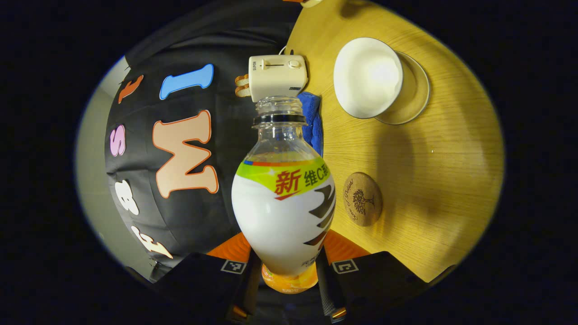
- Camera distance of pixel (x=239, y=256)?
(A) 82 mm
(B) 506 mm
(C) 151 mm
(D) 276 mm
- (A)
- Report the depth value at the bottle at (x=283, y=198).
(A) 112 mm
(B) 71 mm
- (B)
- Which has the larger distance to the camera, pixel (x=191, y=232) or pixel (x=301, y=266)?
(A) pixel (x=301, y=266)
(B) pixel (x=191, y=232)
- (B)
- What's the camera depth reading for pixel (x=276, y=105)?
(A) 174 mm
(B) 85 mm
- (B)
- Find the depth of pixel (x=206, y=136).
(A) 675 mm
(B) 2191 mm
(C) 374 mm
(D) 1216 mm
- (A)
- Depth of pixel (x=213, y=162) from the viewer?
(A) 685 mm
(B) 391 mm
(C) 224 mm
- (A)
- How far away does pixel (x=198, y=216) sit from the point where this was shot?
(A) 1978 mm
(B) 3507 mm
(C) 629 mm
(D) 1116 mm
- (C)
- Find the distance between the bottle at (x=283, y=198) and pixel (x=206, y=136).
(A) 400 mm
(B) 778 mm
- (B)
